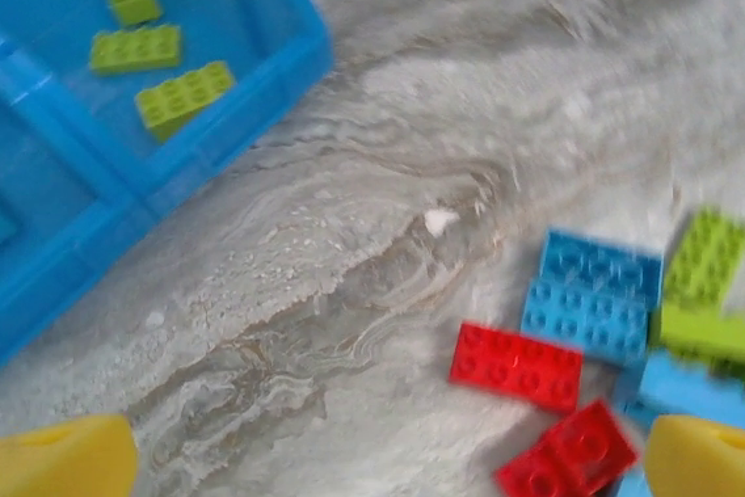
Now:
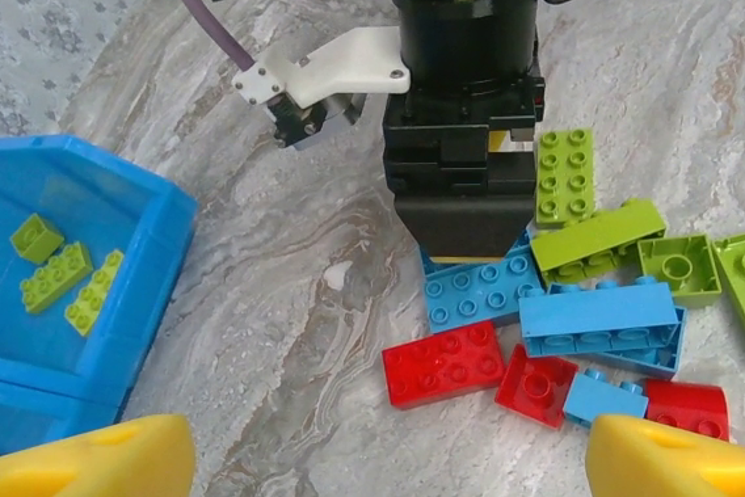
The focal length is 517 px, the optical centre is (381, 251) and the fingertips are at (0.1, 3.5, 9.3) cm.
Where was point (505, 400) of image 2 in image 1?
[555, 436]
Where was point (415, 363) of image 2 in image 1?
[493, 351]
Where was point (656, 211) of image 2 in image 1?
out of view
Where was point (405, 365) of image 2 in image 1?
[483, 348]
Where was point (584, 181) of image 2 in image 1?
[726, 274]
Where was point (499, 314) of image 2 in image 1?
[595, 351]
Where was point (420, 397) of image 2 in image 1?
[484, 384]
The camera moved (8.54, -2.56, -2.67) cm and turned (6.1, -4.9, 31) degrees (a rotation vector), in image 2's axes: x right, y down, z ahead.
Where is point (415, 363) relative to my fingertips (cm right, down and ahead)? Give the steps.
Match in image 1: (493, 351)
Lens distortion: small
With the camera's turn undone = (493, 351) rotated by (-6.1, 4.9, -31) degrees = (593, 322)
Parallax in x = 593 - 415 = 178 px
Pixels from centre = 593 - 381 = 212 px
Depth = (focal length * move right - pixels from centre * move ahead) / parallax = (517 * 8.54 - 212 * (-2.67)) / 178 = (4415.18 - (-566.04)) / 178 = 4981.22 / 178 = 28.0 cm
Right of the camera = (x - centre x) * depth / focal length = (415 - 381) * 28.0 / 517 = 1.8 cm
Down from the camera = (y - centre y) * depth / focal length = (363 - 251) * 28.0 / 517 = 6.1 cm
Offset = (right, down, depth) - fingertips = (1.8, 6.1, 28.0) - (0.1, 3.5, 9.3) = (1.7, 2.6, 18.7) cm
Would closing now pinch that exact spot? no
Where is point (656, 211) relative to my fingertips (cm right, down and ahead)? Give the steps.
Match in image 1: out of view, so can't triangulate
Estimated depth: about 25.5 cm
Right of the camera = (x - centre x) * depth / focal length = (656 - 381) * 25.5 / 517 = 13.6 cm
Down from the camera = (y - centre y) * depth / focal length = (211 - 251) * 25.5 / 517 = -2.0 cm
Offset = (right, down, depth) - fingertips = (13.6, -2.0, 25.5) - (0.1, 3.5, 9.3) = (13.5, -5.5, 16.2) cm
Would closing now pinch that exact spot? no
